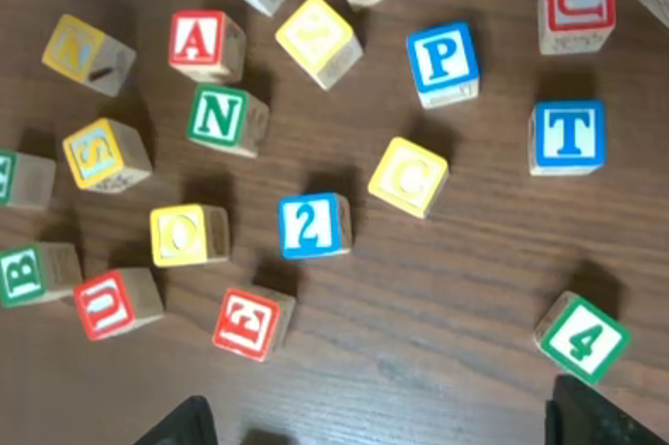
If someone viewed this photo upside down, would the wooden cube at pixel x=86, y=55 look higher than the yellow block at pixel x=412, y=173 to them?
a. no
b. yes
a.
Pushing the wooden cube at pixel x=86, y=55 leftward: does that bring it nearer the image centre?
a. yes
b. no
b.
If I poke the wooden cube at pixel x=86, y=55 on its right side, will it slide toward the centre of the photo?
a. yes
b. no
b.
